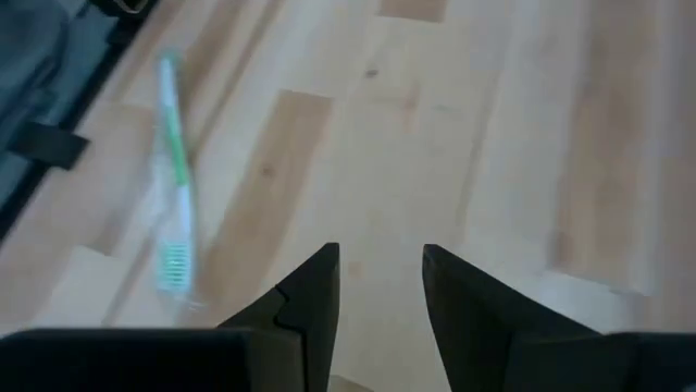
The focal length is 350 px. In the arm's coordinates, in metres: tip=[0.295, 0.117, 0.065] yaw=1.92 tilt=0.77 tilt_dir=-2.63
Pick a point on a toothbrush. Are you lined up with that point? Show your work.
Toothbrush: at (177, 240)
Spot straight below the gripper: (392, 291)
Gap right in the picture: about -0.126 m
Gap up in the picture: about 0.031 m
Picture right, in the arm's axes = (cos(yaw), sin(yaw)) = (cos(1.92), sin(1.92)) = (-0.342, 0.940)
Picture up, in the arm's axes = (-sin(yaw), cos(yaw)) = (-0.940, -0.342)
Move = gap right * picture right + gap up * picture up = -0.126 * (-0.342, 0.940) + 0.031 * (-0.940, -0.342) = (0.014, -0.129) m
Goal = tip + move = (0.295, 0.117) + (0.014, -0.129) = (0.309, -0.012) m
Length of the move = sqrt(0.014^2 + (-0.129)^2) = 0.130 m
Lined up (within 0.02 m)? 0.130 >= 0.02, so no
